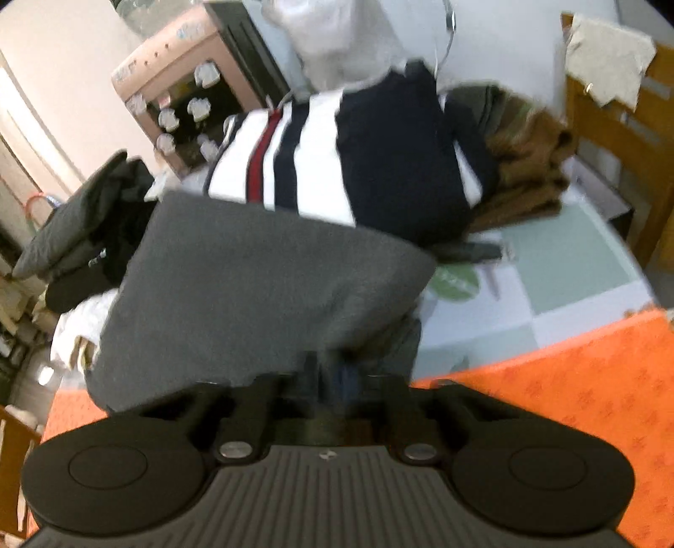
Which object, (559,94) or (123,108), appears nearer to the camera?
(559,94)

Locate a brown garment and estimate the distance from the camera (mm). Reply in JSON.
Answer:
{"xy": [527, 169], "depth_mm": 205}

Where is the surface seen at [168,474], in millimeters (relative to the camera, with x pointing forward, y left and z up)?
(45, 30, -36)

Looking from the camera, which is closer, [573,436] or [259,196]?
[573,436]

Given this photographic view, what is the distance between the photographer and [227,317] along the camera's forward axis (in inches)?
6.70

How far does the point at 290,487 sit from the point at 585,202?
30.5cm

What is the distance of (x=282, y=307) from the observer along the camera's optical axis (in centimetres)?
16.6

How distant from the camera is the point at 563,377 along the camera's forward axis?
0.466ft

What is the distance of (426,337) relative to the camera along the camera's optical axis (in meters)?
0.203

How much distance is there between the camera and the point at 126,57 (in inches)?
22.25

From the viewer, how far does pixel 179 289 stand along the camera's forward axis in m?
0.180

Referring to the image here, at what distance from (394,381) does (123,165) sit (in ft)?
1.516

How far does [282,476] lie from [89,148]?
122.7 centimetres

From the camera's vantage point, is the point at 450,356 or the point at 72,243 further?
the point at 72,243

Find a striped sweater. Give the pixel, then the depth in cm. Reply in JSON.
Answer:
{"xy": [337, 156], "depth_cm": 22.3}

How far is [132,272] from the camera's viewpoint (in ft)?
0.631

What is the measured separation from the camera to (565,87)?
1.714ft

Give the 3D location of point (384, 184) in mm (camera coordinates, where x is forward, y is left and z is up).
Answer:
(197, -35, 65)

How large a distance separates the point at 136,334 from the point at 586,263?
322 mm

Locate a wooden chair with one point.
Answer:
[621,109]
